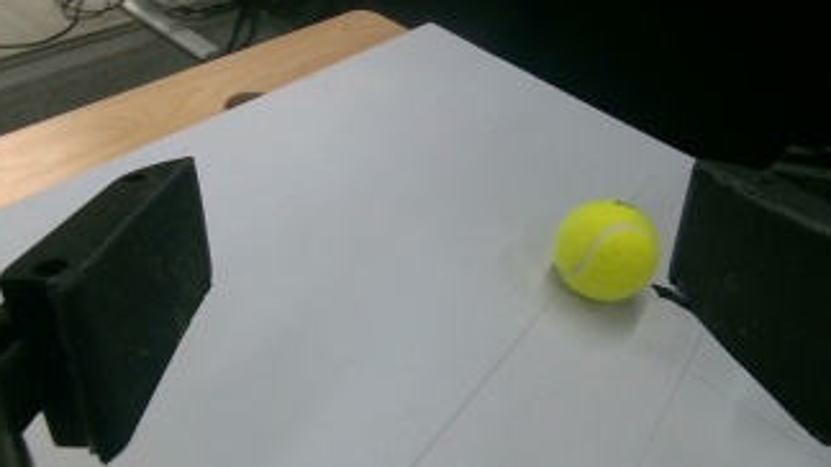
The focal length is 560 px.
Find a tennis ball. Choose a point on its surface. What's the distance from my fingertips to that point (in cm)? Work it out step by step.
Where the fingertips would meet: pixel (429, 211), depth ~ 10.8 cm
Tennis ball: pixel (606, 237), depth ~ 34.3 cm
Ahead = object depth - fingertip depth = 34.3 - 10.8 = 23.5 cm
Right of the fingertips ~ 12.0 cm
Down from the fingertips ~ 0.5 cm
Total distance = sqrt(ahead**2 + right**2 + down**2) = sqrt(23.5**2 + 12.0**2 + 0.5**2) = 26.4 cm
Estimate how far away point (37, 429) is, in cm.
26.3
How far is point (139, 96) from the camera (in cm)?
49.4
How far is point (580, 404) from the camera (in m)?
0.324
